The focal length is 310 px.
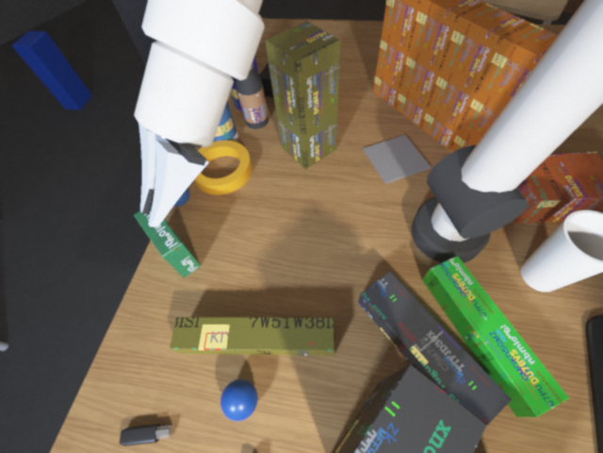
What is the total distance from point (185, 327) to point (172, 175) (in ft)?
0.787

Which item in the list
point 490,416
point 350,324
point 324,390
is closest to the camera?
point 490,416

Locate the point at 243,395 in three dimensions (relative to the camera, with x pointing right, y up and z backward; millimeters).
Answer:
(-64, -187, -345)

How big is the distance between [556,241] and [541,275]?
0.061 metres

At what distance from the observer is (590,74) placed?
0.234 m

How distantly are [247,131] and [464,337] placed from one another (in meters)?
0.509

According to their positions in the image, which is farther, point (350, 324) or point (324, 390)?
point (350, 324)

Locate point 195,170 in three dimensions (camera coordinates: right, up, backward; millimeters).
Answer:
(-79, 42, -233)

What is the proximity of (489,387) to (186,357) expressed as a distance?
1.186 ft

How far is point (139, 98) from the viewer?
219 mm

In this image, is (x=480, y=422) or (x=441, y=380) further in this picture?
(x=441, y=380)

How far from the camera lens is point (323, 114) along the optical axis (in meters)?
0.491

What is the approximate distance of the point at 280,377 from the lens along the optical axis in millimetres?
390

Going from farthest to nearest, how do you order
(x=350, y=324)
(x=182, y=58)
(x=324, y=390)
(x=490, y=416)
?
(x=350, y=324) > (x=324, y=390) > (x=490, y=416) > (x=182, y=58)

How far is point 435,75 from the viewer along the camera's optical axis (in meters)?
0.509

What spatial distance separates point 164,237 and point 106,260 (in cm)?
114.0

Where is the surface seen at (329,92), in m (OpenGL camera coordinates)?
(0.041, 0.200, -0.465)

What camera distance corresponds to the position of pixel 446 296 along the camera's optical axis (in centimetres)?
39.7

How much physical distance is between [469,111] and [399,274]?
0.914 ft

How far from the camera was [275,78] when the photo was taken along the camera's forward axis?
46.0 cm

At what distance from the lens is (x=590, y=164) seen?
1.492ft

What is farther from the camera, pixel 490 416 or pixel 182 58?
pixel 490 416

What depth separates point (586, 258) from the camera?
0.331m
